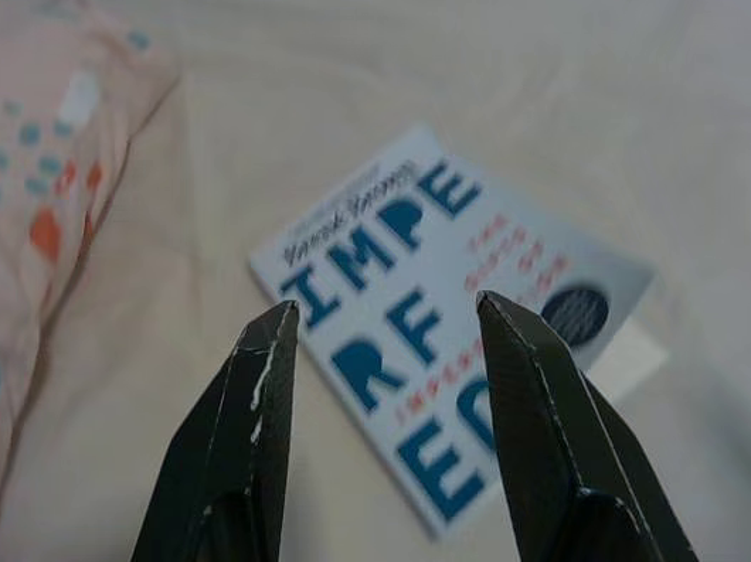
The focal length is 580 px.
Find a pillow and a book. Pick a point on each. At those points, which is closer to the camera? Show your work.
Pillow: pixel (19, 98), depth ~ 35.1 cm
Book: pixel (384, 265), depth ~ 31.8 cm
Depths: 31.8 < 35.1
Closer: book
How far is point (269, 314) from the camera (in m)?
0.10
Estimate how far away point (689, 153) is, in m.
0.37
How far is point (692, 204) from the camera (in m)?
0.34
